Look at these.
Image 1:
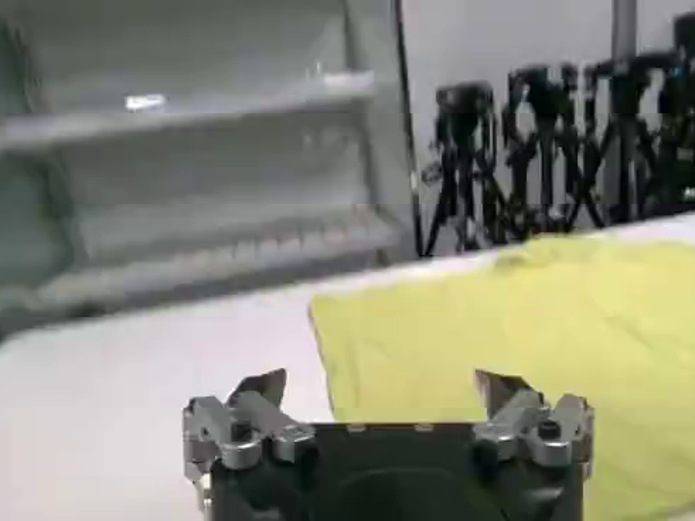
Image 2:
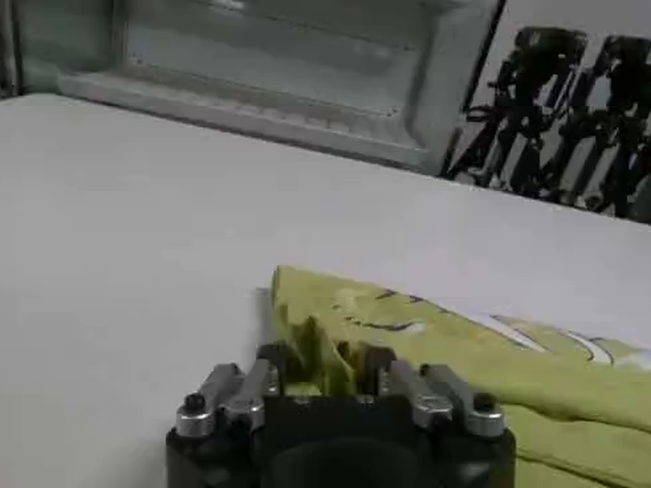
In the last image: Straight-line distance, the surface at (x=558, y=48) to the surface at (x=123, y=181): one hundred five centimetres.
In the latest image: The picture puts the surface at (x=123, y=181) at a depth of thirty-nine centimetres.
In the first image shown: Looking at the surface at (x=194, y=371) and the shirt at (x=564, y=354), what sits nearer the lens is the shirt at (x=564, y=354).
